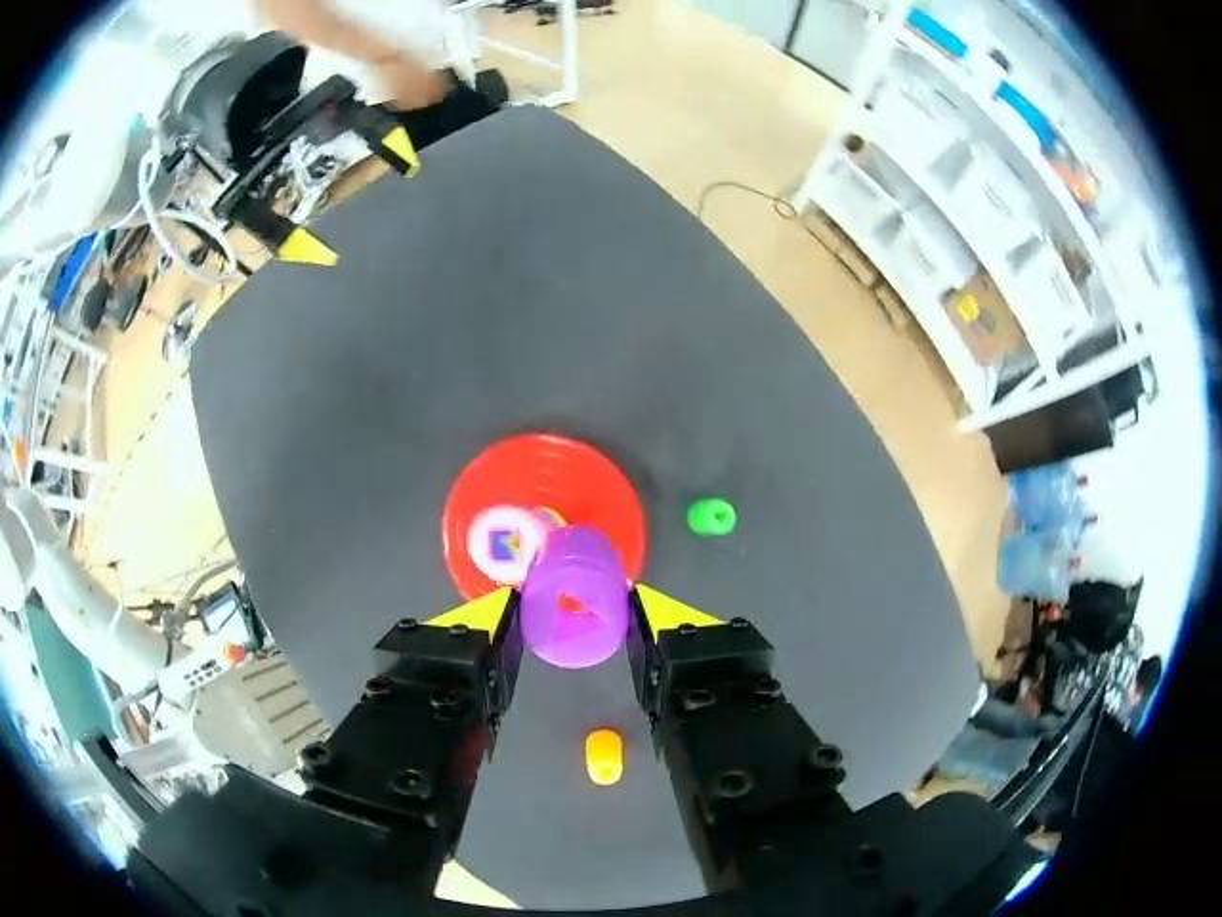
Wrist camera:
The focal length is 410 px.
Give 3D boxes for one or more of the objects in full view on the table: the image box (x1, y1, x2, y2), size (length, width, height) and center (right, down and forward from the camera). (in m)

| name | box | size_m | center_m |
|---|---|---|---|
| orange cylinder | [586, 728, 624, 785] | [0.033, 0.028, 0.057] | [-0.001, 0.257, 0.286] |
| green cylinder | [687, 499, 737, 537] | [0.027, 0.026, 0.052] | [0.080, 0.048, 0.325] |

